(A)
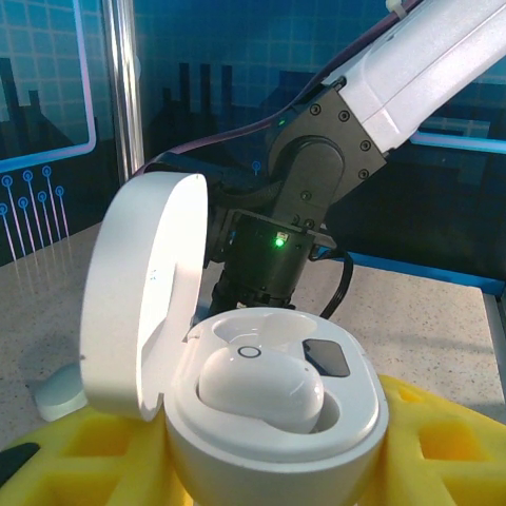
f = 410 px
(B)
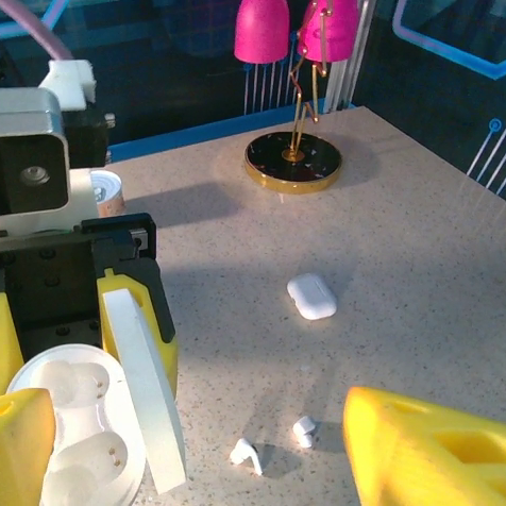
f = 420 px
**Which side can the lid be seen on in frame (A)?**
Left.

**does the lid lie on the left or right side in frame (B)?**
Left.

